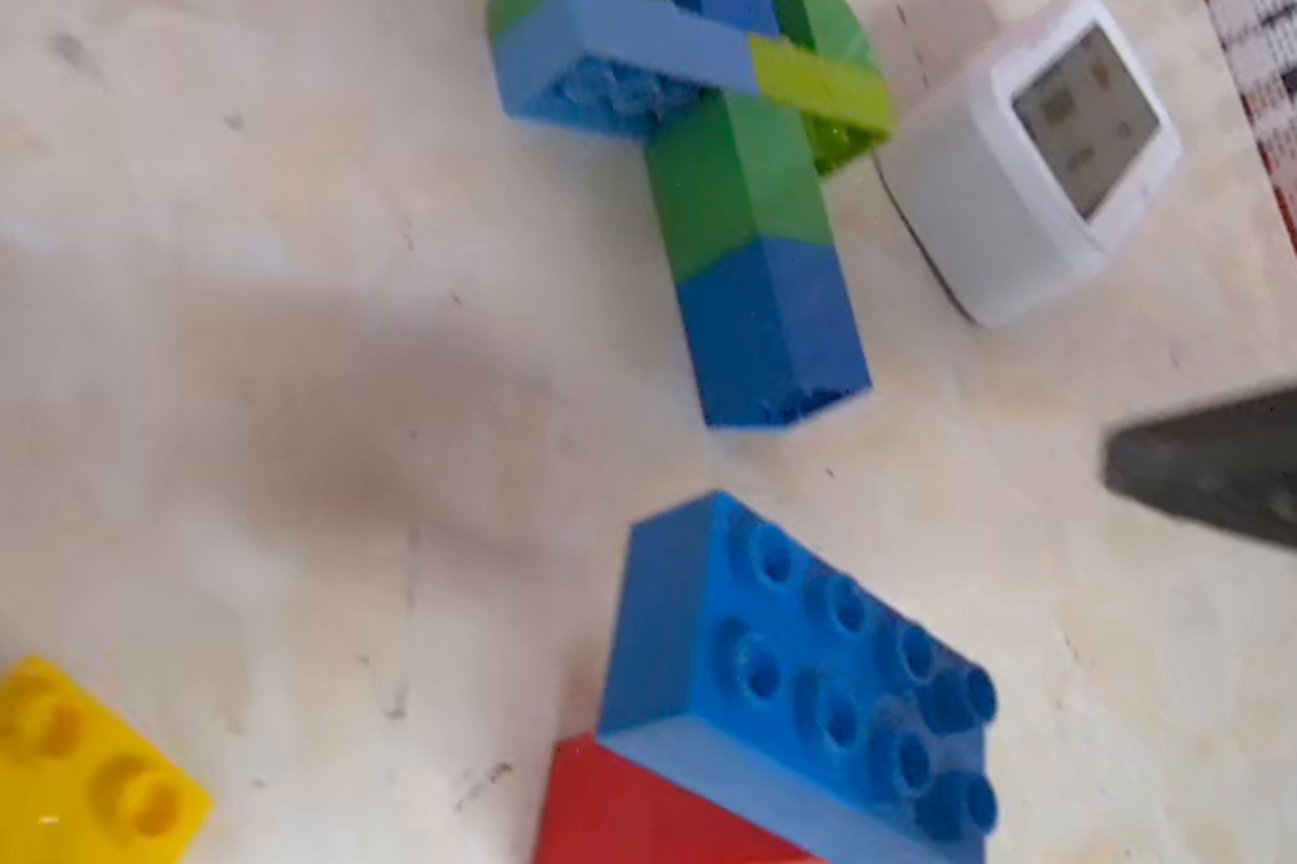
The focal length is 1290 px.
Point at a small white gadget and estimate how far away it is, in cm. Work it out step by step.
Position in the image: (1027, 165)
Edges: (973, 59), (1100, 271)
Apparent span = √((1100 - 973)² + (271 - 59)²) = 247 px
Real span ≈ 7.5 cm
Distance from the camera = focal length × real span / apparent span = 1290 × 7.5 / 247 = 39.2 cm
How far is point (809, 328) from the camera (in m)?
0.325
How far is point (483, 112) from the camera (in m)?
0.320
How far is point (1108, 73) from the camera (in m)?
0.479
